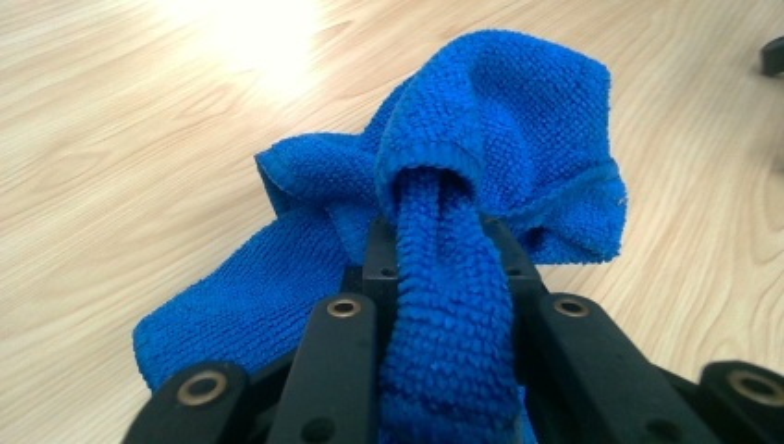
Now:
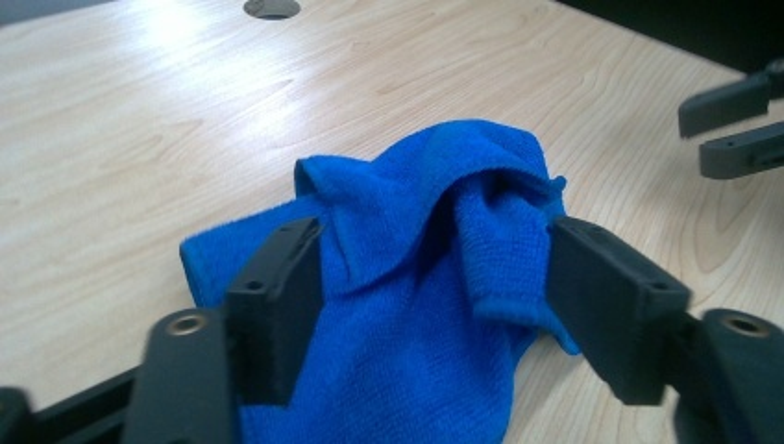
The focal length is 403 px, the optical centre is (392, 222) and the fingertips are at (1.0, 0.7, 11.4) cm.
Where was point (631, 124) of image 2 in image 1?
[703, 72]
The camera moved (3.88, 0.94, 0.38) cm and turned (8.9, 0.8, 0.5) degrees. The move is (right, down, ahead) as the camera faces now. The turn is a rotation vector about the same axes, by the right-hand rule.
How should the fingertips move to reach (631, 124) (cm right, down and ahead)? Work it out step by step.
In image 1: (703, 72)
Lens distortion: small
With the camera's turn undone = (703, 72) rotated by (-8.9, -0.8, -0.5) degrees = (680, 139)
Disparity in x = 680 - 631 = 49 px
Pixels from centre = 680 - 392 = 288 px
Depth = (focal length * move right - pixels from centre * move ahead) / disparity = (403 * 3.88 - 288 * 0.38) / 49 = (1563.64 - 109.44) / 49 = 1454.2 / 49 = 29.7 cm
Right of the camera = (x - centre x) * depth / focal length = (631 - 392) * 29.7 / 403 = 17.6 cm
Down from the camera = (y - centre y) * depth / focal length = (124 - 222) * 29.7 / 403 = -7.2 cm
Offset = (right, down, depth) - fingertips = (17.6, -7.2, 29.7) - (1.0, 0.7, 11.4) = (16.6, -7.9, 18.3) cm
Between the fingers? no
